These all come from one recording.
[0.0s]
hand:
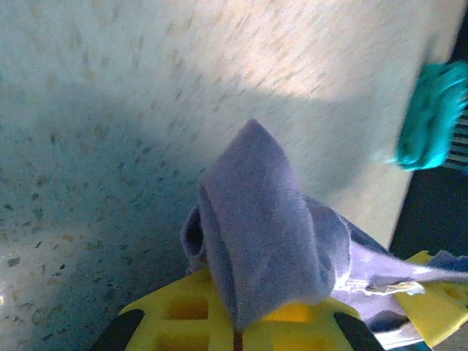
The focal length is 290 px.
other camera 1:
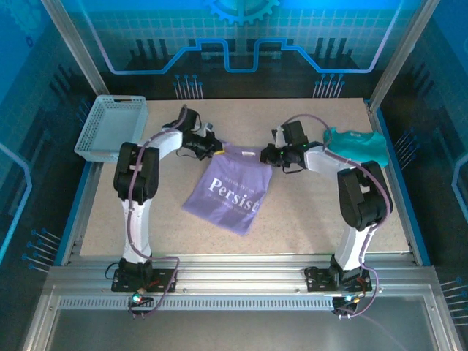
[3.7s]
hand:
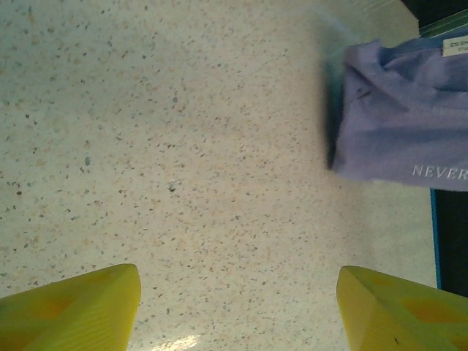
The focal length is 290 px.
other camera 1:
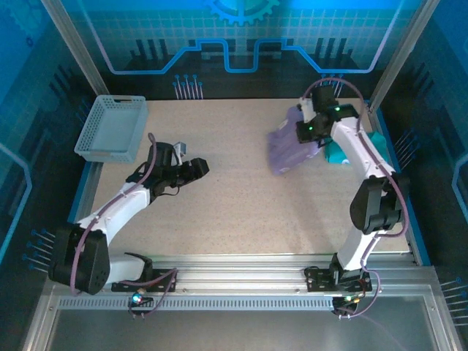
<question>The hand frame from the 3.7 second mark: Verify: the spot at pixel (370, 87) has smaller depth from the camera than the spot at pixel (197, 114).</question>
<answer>nope</answer>
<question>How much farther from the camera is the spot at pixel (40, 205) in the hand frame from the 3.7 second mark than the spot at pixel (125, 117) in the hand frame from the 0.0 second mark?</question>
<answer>7.2 cm</answer>
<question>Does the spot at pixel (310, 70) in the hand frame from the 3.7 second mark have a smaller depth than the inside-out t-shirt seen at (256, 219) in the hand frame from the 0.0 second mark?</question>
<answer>nope</answer>
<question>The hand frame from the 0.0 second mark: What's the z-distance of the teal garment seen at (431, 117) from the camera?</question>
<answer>approx. 38.1 cm</answer>
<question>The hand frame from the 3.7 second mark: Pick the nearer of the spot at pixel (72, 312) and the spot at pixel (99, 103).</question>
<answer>the spot at pixel (72, 312)</answer>
